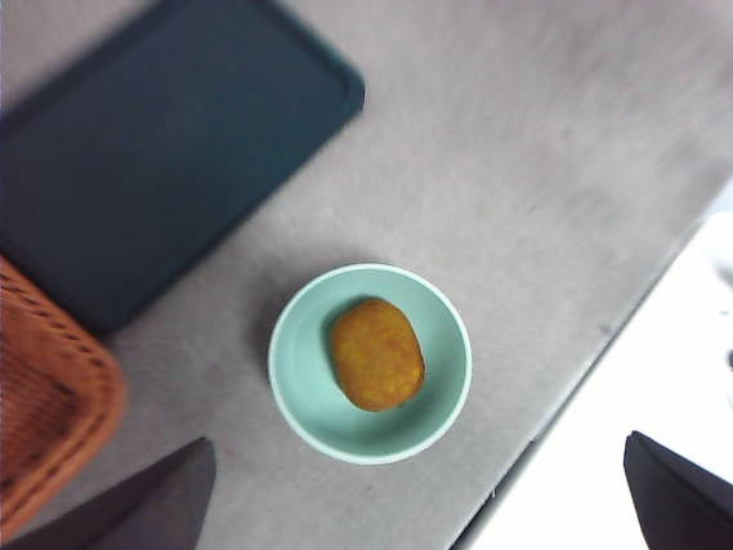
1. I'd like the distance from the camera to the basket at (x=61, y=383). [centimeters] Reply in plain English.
In this image, the depth of the basket at (x=61, y=383) is roughly 34.6 cm.
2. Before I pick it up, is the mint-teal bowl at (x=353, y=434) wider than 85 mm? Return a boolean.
True
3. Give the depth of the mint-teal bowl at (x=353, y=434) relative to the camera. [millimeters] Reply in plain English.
From the lens, the mint-teal bowl at (x=353, y=434) is about 363 mm away.
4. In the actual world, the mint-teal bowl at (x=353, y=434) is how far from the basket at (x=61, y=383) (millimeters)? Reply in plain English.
The distance of the mint-teal bowl at (x=353, y=434) from the basket at (x=61, y=383) is about 174 mm.
